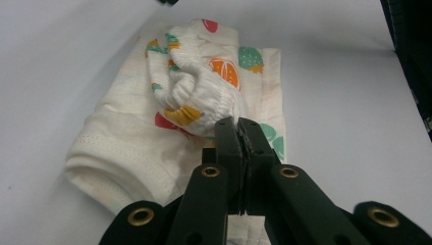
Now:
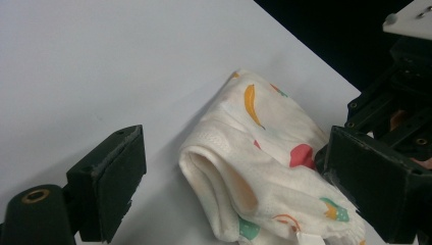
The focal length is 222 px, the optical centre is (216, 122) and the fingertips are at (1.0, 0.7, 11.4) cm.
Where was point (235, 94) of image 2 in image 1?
[131, 60]
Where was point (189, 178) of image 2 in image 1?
[90, 192]
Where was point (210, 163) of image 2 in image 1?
[97, 169]
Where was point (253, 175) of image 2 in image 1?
[146, 165]
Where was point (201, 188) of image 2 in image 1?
[106, 198]
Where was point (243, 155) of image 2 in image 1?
[133, 144]
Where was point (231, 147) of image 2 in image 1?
[116, 139]
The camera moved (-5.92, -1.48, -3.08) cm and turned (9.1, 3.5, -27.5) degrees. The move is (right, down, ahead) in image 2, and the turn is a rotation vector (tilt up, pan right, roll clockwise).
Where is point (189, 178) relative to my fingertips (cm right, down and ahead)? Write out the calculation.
Same point in image 1: (90, 192)
Lens distortion: small
Without the rotation = (90, 192) rotated by (-9.1, -3.5, 27.5) degrees = (37, 158)
Disparity in x = 37 - 189 = -152 px
Pixels from centre = 37 - 216 = -179 px
Depth = (focal length × move right - pixels from centre × move ahead) / disparity = (222 × (-5.92) - (-179) × (-3.08)) / (-152) = (-1314.24 - 551.32) / (-152) = -1865.56 / (-152) = 12.3 cm
Right of the camera = (x - centre x) × depth / focal length = (189 - 216) × 12.3 / 222 = -1.5 cm
Down from the camera = (y - centre y) × depth / focal length = (178 - 122) × 12.3 / 222 = 3.1 cm
From the fingertips = (right, down, depth) - fingertips = (-1.5, 3.1, 12.3) - (1.0, 0.7, 11.4) = (-2.5, 2.4, 0.9) cm
If I closed now, would that point be between the fingertips? no
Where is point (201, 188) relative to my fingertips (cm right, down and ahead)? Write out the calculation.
Same point in image 1: (106, 198)
Lens distortion: small
Without the rotation = (106, 198) rotated by (-9.1, -3.5, 27.5) degrees = (49, 172)
Disparity in x = 49 - 201 = -152 px
Pixels from centre = 49 - 216 = -167 px
Depth = (focal length × move right - pixels from centre × move ahead) / disparity = (222 × (-5.92) - (-167) × (-3.08)) / (-152) = (-1314.24 - 514.36) / (-152) = -1828.6 / (-152) = 12.0 cm
Right of the camera = (x - centre x) × depth / focal length = (201 - 216) × 12.0 / 222 = -0.8 cm
Down from the camera = (y - centre y) × depth / focal length = (188 - 122) × 12.0 / 222 = 3.6 cm
From the fingertips = (right, down, depth) - fingertips = (-0.8, 3.6, 12.0) - (1.0, 0.7, 11.4) = (-1.8, 2.9, 0.6) cm
If I closed now, would that point be between the fingertips? no
